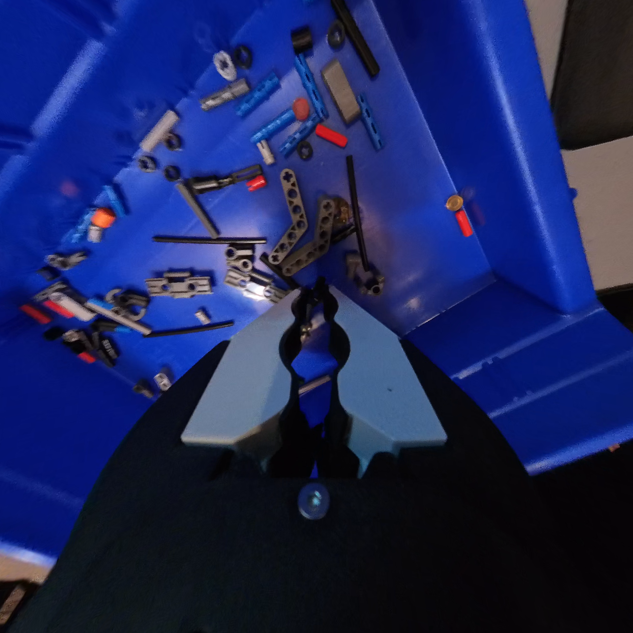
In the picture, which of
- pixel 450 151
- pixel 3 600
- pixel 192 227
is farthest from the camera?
pixel 3 600

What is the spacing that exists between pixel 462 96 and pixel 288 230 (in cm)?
9.2

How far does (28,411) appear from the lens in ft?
0.507

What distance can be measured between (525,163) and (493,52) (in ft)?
0.124

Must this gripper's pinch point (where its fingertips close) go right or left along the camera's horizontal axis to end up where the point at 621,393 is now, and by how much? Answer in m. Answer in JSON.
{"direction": "right", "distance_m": 0.121}

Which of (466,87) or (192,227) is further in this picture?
(192,227)

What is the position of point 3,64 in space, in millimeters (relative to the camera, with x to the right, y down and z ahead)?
(-79, -64, 67)

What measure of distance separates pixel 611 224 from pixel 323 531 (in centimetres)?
23.4

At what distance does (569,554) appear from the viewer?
0.201 meters

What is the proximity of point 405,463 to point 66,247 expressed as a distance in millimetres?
205

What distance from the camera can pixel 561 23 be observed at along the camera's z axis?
11.8 centimetres

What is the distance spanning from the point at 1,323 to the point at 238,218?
6.36 inches

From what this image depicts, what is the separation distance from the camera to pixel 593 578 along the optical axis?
0.185 metres

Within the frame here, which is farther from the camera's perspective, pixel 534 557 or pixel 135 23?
pixel 135 23

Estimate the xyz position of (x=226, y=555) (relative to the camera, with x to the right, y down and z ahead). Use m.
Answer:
(-0.014, 0.038, 0.043)

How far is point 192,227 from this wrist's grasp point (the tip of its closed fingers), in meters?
0.080

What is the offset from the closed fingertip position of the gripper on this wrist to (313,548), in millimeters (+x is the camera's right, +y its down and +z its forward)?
(-1, 53, -108)

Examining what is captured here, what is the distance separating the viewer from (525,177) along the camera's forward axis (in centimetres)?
10.3

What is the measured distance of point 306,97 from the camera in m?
0.126

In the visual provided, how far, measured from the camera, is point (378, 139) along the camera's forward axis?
0.131 metres

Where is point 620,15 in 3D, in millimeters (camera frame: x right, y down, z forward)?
(120, -119, 105)

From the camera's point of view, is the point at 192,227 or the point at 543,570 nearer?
the point at 543,570

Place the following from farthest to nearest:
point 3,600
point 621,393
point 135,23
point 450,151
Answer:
point 3,600 → point 450,151 → point 621,393 → point 135,23

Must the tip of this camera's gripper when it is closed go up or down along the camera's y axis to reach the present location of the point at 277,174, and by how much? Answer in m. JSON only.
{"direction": "up", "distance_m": 0.060}

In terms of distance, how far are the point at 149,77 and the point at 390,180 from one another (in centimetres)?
11.4

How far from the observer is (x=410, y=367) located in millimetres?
84

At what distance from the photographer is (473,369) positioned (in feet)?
0.484
